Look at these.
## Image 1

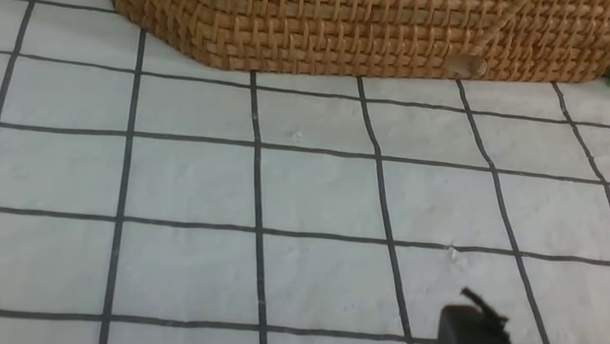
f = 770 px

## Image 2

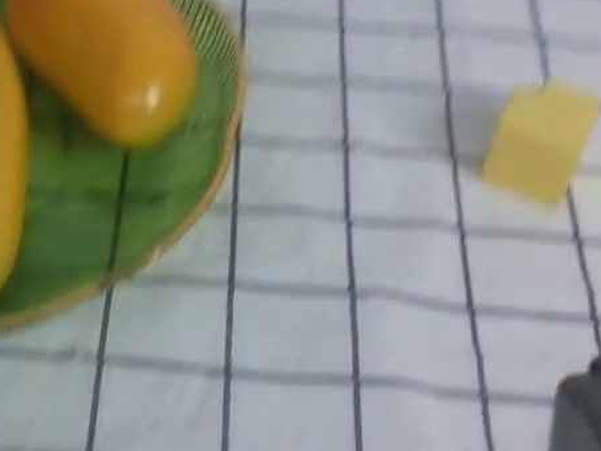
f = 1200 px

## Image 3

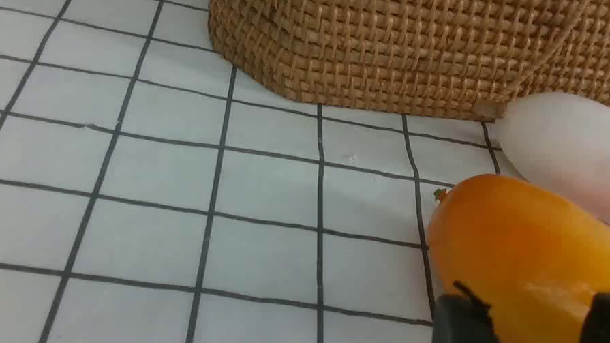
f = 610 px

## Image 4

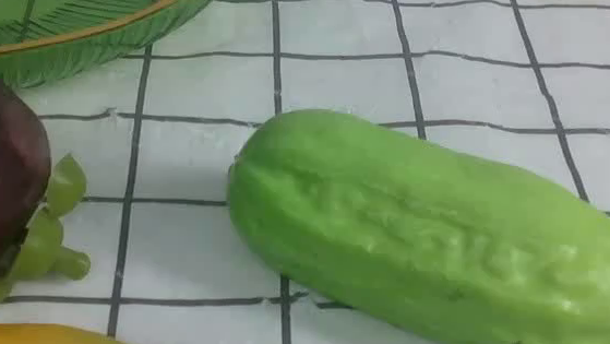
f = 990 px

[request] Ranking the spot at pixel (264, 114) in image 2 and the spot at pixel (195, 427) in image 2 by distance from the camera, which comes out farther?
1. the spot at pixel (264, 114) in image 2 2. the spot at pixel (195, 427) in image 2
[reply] 1.
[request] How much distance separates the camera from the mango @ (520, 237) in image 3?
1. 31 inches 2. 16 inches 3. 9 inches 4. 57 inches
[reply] 3.
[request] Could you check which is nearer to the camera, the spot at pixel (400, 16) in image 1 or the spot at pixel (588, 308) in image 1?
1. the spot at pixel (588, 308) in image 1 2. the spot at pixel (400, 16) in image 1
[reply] 1.
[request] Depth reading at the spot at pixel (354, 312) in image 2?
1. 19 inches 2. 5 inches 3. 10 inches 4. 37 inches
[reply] 1.
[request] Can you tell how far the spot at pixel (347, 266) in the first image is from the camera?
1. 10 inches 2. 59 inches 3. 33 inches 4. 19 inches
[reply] 1.
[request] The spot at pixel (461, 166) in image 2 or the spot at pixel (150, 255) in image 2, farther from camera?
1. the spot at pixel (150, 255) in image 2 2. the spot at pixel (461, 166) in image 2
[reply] 2.
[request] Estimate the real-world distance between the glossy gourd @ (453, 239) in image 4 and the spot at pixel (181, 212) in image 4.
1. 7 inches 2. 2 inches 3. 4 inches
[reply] 3.
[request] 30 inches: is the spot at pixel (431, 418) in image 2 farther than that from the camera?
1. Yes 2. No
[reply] 2.
